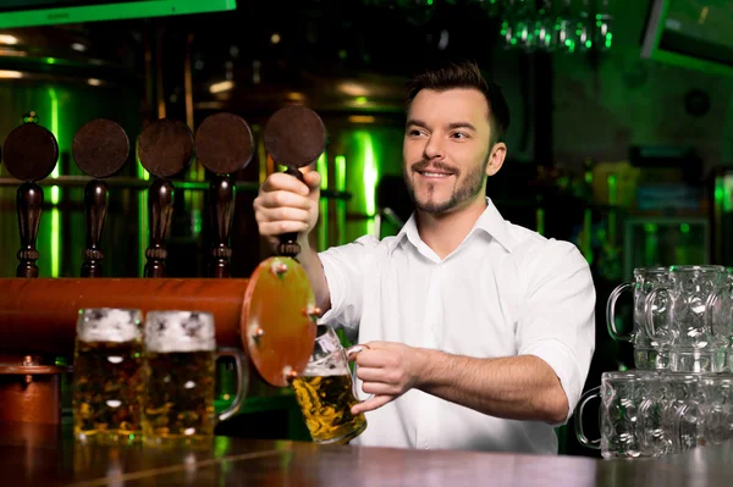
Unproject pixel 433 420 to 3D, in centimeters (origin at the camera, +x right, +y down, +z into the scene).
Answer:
(14, 37, 235)

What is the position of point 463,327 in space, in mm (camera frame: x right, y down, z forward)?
(211, 183, 2422)

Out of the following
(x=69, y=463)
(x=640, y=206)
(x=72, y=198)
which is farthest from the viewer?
(x=640, y=206)

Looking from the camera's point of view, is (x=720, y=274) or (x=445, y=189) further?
(x=445, y=189)

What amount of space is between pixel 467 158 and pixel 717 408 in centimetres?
84

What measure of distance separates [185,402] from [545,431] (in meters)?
1.20

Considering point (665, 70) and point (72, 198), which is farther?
point (665, 70)

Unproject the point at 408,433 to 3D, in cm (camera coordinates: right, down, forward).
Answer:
(9, 41, 238)

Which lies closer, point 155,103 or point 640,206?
point 155,103

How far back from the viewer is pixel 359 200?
4.80 m

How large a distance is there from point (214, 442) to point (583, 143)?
721 centimetres

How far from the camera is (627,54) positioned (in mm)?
8297

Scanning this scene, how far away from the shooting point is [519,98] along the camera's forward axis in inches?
330

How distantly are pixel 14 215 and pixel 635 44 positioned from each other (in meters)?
5.39

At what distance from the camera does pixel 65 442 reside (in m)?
1.43

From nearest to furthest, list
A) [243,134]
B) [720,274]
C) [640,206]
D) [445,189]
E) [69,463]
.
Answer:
[69,463], [243,134], [720,274], [445,189], [640,206]

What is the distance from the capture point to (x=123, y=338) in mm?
1372

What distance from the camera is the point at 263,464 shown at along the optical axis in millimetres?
1220

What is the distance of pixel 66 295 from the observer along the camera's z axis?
5.07 feet

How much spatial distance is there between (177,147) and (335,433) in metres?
0.49

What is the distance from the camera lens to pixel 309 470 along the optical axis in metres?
1.17

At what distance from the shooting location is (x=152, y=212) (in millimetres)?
1676

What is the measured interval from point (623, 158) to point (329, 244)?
4174 millimetres
